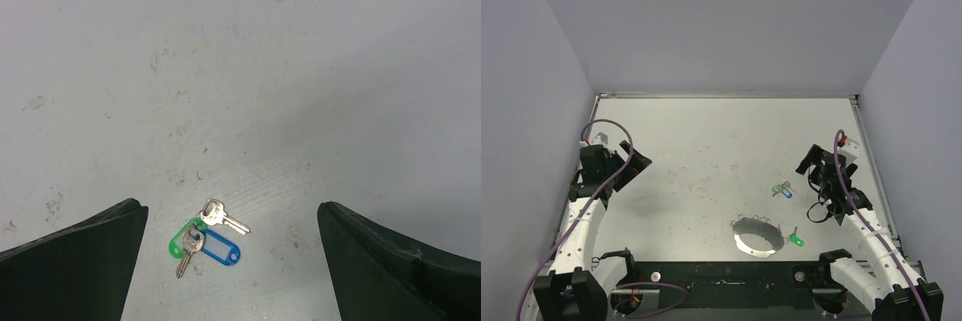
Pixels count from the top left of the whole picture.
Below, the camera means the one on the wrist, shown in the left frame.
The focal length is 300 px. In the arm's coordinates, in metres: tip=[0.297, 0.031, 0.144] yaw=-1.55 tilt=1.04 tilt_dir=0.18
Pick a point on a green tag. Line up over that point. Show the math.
Green tag: pixel (178, 243)
Where the gripper would land: (274, 206)
Gap right in the picture ≈ -0.099 m
Gap up in the picture ≈ -0.037 m
Picture right, in the arm's axes = (cos(yaw), sin(yaw)) = (cos(-1.55), sin(-1.55)) = (0.021, -1.000)
Picture up, in the arm's axes = (-sin(yaw), cos(yaw)) = (1.000, 0.021)
Move = gap right * picture right + gap up * picture up = -0.099 * (0.021, -1.000) + (-0.037) * (1.000, 0.021) = (-0.039, 0.098) m
New position = tip + move = (0.297, 0.031) + (-0.039, 0.098) = (0.258, 0.129) m
Length of the move = sqrt((-0.039)^2 + 0.098^2) = 0.105 m
Already lined up (within 0.02 m)? 0.105 >= 0.02, so no
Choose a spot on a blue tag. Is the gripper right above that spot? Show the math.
Blue tag: pixel (224, 249)
Where the gripper would land: (274, 206)
Gap right in the picture ≈ -0.050 m
Gap up in the picture ≈ -0.042 m
Picture right, in the arm's axes = (cos(yaw), sin(yaw)) = (cos(-1.55), sin(-1.55)) = (0.021, -1.000)
Picture up, in the arm's axes = (-sin(yaw), cos(yaw)) = (1.000, 0.021)
Move = gap right * picture right + gap up * picture up = -0.050 * (0.021, -1.000) + (-0.042) * (1.000, 0.021) = (-0.043, 0.049) m
New position = tip + move = (0.297, 0.031) + (-0.043, 0.049) = (0.254, 0.080) m
Length of the move = sqrt((-0.043)^2 + 0.049^2) = 0.065 m
Lined up (within 0.02 m)? 0.065 >= 0.02, so no
